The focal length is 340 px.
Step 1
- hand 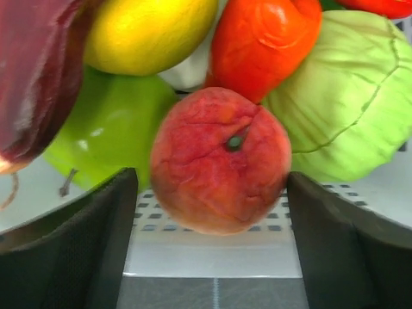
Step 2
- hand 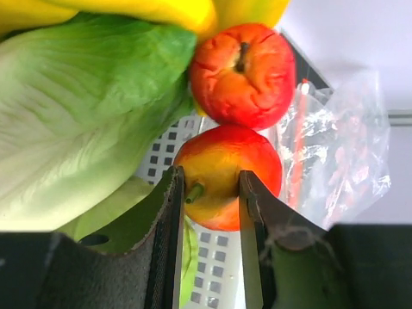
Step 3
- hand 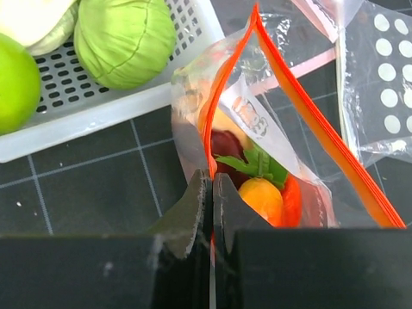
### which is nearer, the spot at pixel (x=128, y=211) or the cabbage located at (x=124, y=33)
The cabbage located at (x=124, y=33) is nearer the lens.

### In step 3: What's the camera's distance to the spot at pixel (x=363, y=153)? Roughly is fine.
Depth: 0.47 meters.

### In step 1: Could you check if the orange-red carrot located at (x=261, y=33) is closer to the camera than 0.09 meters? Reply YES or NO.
NO.

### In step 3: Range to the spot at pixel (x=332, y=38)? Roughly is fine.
The depth is 0.43 meters.

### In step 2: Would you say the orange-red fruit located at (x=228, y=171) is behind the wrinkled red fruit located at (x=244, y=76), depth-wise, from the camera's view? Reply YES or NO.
NO.

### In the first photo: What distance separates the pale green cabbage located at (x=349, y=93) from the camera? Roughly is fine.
It's 0.15 meters away.

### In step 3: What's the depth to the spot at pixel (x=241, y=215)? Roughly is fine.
About 0.09 meters.

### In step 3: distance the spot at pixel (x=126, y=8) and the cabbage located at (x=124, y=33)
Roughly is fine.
Straight line: 0.02 meters.

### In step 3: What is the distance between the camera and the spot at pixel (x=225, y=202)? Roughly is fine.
The depth is 0.10 meters.

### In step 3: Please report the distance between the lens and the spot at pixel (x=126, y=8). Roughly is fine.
The camera is 0.28 meters from the spot at pixel (x=126, y=8).

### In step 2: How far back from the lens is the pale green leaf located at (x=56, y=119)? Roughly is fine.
The depth is 0.15 meters.

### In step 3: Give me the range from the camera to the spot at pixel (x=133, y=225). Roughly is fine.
It's 0.35 meters away.

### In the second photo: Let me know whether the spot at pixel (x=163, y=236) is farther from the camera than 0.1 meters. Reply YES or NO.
NO.

